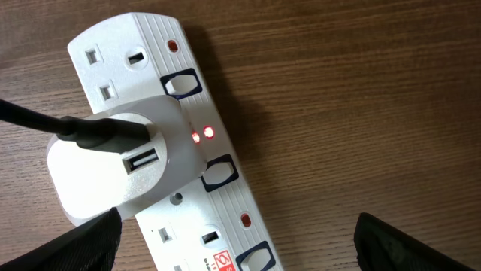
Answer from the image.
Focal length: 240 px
1. To get the tool pointing straight at the switch at pixel 181,85, which way do I go and by how much? (Unit: m) Leave out the unit. Use signs: + is right and down.
[-0.032, -0.039]
2. The switch at pixel 181,85 — how far ahead of the fingertips along the approach axis? (Unit: m) Leave out the unit.
0.065
